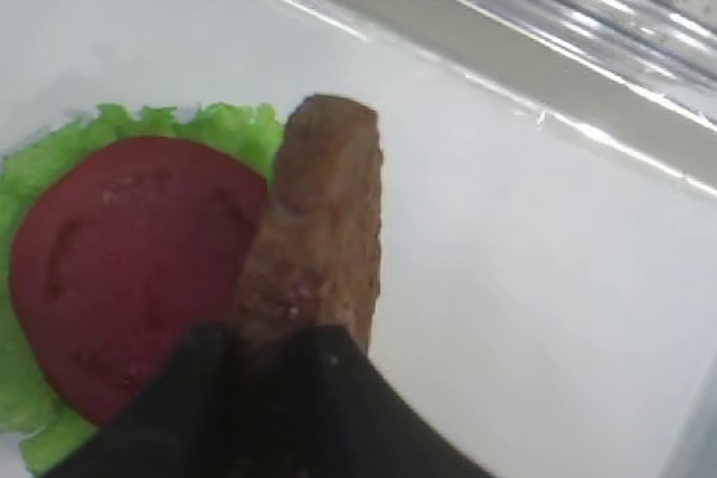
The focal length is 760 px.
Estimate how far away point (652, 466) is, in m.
0.250
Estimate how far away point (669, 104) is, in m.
0.220
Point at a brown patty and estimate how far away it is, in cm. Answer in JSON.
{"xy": [314, 263], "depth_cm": 11.8}
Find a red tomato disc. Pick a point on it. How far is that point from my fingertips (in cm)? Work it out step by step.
Where the fingertips would meet: at (269, 437), depth ≈ 11.9 cm
Red tomato disc: at (131, 252), depth ≈ 20.8 cm
Forward = object depth − fingertip depth = 20.8 − 11.9 = 8.9 cm
Right of the fingertips ≈ -3.8 cm
Down from the fingertips ≈ -2.6 cm
Straight-line distance = √(forward² + right² + down²) = √(8.9² + (-3.8)² + (-2.6)²) = 10.0 cm
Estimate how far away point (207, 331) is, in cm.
11.5
